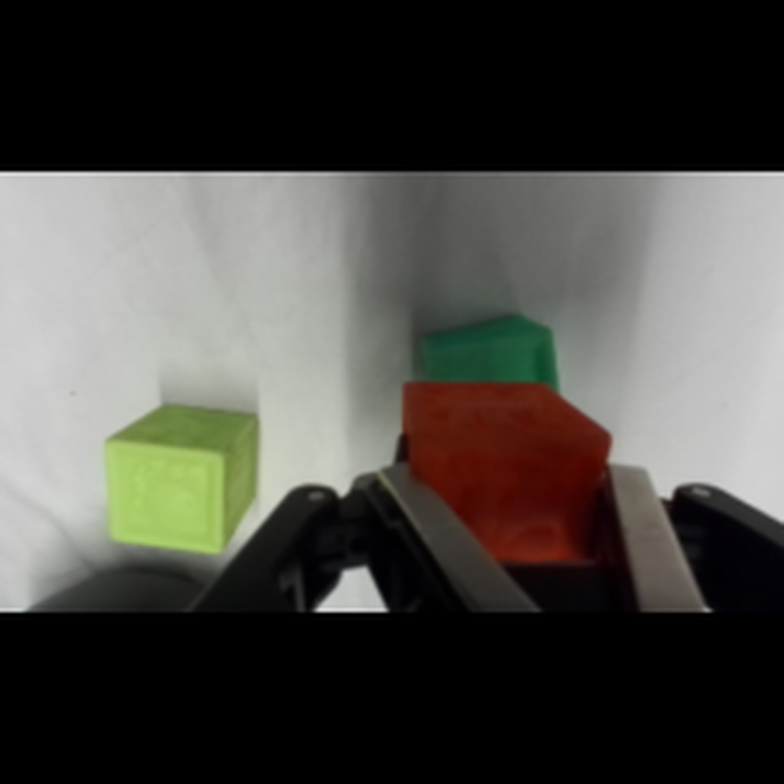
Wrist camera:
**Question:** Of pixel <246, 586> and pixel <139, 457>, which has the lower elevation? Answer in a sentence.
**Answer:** Of pixel <246, 586> and pixel <139, 457>, pixel <139, 457> is lower.

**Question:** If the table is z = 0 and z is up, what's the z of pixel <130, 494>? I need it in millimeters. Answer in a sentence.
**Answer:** Pixel <130, 494> is 48 mm above the table.

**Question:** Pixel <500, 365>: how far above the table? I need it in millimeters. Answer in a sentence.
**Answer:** Pixel <500, 365> is 48 mm above the table.

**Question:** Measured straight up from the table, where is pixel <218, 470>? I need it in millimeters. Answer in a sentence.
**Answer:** Relative to the table, the height of pixel <218, 470> is 47 mm.

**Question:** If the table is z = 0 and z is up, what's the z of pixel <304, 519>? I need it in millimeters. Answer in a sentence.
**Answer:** Pixel <304, 519> is 139 mm above the table.

